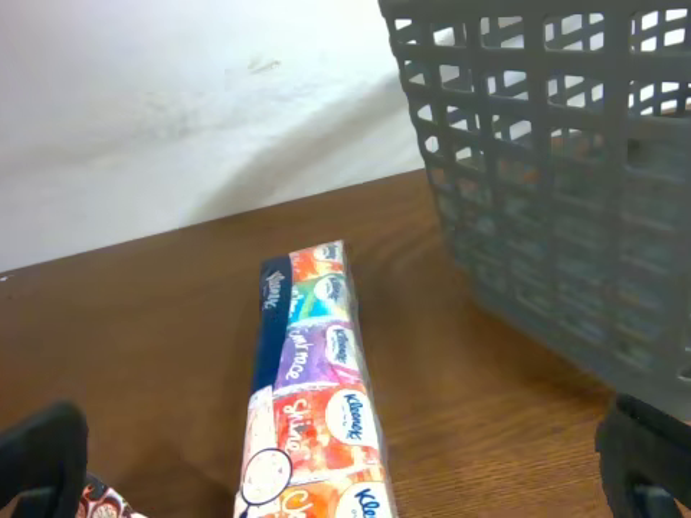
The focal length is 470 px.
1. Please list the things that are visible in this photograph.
Kleenex tissue packs, a grey plastic basket, a brown wooden surface, a white wall, black gripper fingers and a partly visible patterned item.
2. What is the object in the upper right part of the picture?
It is a grey plastic basket with perforated sides.
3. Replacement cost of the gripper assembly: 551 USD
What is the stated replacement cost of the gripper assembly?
The stated replacement cost of the gripper assembly is 551 USD.
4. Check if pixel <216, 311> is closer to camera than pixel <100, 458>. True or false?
false
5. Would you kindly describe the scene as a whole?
A wrapped row of colourful Kleenex packs lies on a brown wooden surface in front of a white wall. A grey perforated plastic basket stands to the right, and black gripper fingers are visible at the lower left and lower right edges.
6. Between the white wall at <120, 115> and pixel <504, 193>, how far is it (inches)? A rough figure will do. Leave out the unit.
19
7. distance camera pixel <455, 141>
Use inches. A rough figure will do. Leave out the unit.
10
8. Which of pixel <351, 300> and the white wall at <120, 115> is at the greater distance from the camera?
white wall at <120, 115>
